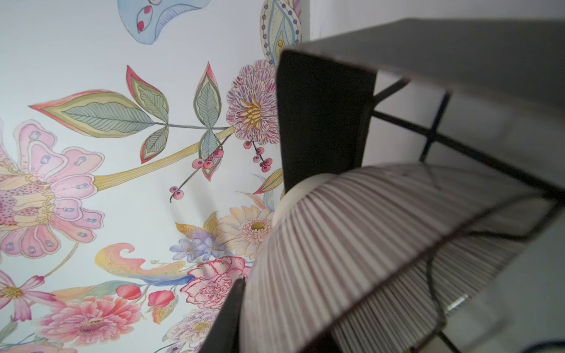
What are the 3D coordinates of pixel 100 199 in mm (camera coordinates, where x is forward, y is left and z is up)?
(215, 198, -23)

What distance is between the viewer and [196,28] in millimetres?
179

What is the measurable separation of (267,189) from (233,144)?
8.6cm

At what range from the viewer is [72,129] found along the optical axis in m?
0.174

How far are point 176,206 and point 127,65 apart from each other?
155 millimetres

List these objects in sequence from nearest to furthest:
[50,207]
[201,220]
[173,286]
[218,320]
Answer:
[218,320]
[50,207]
[201,220]
[173,286]

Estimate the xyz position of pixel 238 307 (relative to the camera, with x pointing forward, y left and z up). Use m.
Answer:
(0.073, 0.016, -0.042)

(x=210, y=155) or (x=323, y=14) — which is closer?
(x=323, y=14)

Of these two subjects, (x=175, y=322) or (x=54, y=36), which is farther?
(x=175, y=322)

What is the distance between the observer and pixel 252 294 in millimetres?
67

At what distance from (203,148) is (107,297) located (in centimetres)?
25.0

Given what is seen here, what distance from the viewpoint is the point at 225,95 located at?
21.9 centimetres

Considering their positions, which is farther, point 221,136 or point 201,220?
point 201,220

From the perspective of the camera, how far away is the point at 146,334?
36.3 centimetres

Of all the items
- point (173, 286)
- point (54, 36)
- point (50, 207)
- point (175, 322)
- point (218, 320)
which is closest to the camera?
point (218, 320)

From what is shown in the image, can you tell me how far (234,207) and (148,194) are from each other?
0.112 metres

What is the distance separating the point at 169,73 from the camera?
0.615 ft

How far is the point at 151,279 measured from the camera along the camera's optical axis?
1.001 feet

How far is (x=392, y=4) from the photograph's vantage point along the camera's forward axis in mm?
103

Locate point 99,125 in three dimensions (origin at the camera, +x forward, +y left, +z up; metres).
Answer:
(0.182, 0.170, 0.044)

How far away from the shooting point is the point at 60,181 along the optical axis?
0.620ft

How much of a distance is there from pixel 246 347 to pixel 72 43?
225 mm
